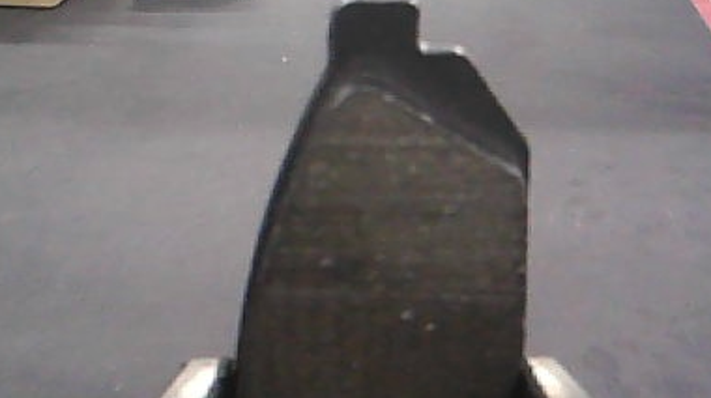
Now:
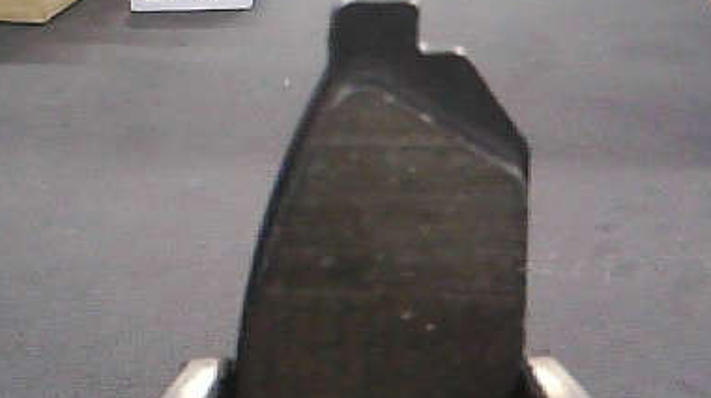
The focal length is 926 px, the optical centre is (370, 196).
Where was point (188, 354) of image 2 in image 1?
[200, 289]
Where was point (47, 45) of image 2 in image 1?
[58, 27]
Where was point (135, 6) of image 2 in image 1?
out of view
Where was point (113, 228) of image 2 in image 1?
[127, 186]
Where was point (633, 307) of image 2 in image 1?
[600, 248]
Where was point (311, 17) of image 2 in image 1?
[307, 2]
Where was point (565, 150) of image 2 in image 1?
[543, 117]
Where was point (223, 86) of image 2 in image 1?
[224, 63]
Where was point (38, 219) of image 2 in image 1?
[58, 178]
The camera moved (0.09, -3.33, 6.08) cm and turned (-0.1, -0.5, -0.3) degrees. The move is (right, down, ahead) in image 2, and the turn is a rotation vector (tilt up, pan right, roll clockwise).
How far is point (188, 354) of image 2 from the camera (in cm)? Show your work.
In image 1: (200, 289)
Lens distortion: small
Without the rotation = (200, 289) rotated by (0.1, 0.5, 0.3) degrees = (208, 286)
Disparity in y = 286 - 354 = -68 px
Pixels from centre = 286 - 196 = 90 px
Depth = (focal length · move down - pixels from centre · move ahead) / disparity = (926 · (-3.33) - 90 · 6.08) / (-68) = (-3083.58 - 547.2) / (-68) = -3630.78 / (-68) = 53.4 cm
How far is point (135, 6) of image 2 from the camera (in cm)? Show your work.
In image 1: out of view, so can't triangulate
Depth by eye ≈ 106.2 cm
